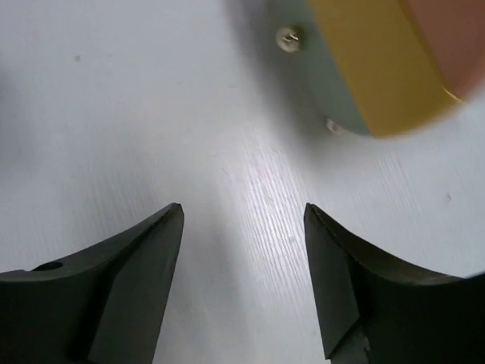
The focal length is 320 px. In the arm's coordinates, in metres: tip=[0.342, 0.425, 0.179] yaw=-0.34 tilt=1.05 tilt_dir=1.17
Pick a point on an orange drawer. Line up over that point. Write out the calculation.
Orange drawer: pixel (473, 27)
Going straight down, the gripper lands at: (231, 219)
Offset right in the picture ≈ 0.085 m
Offset up in the picture ≈ 0.071 m
Picture right, in the arm's axes = (cos(yaw), sin(yaw)) = (cos(-0.34), sin(-0.34)) = (0.943, -0.333)
Picture up, in the arm's axes = (-sin(yaw), cos(yaw)) = (0.333, 0.943)
Move = offset right × picture right + offset up × picture up = 0.085 × (0.943, -0.333) + 0.071 × (0.333, 0.943) = (0.104, 0.039) m
Target = tip + move = (0.342, 0.425) + (0.104, 0.039) = (0.446, 0.464) m
Distance to move = √(0.104² + 0.039²) = 0.111 m
Lined up to begin with (within 0.02 m)? 0.111 ≥ 0.02, so no
